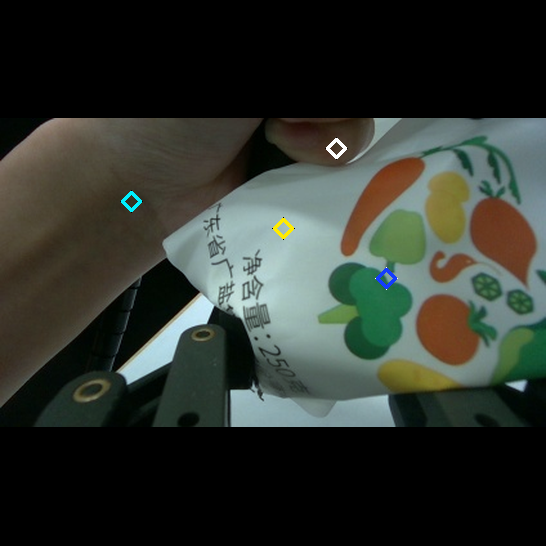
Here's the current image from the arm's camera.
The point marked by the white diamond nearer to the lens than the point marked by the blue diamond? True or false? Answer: false
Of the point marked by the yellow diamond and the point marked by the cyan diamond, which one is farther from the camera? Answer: the point marked by the cyan diamond
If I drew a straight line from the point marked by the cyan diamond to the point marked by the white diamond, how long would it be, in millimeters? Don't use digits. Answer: eighty-two millimetres
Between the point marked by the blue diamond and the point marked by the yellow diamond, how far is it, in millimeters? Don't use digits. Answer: twenty-nine millimetres
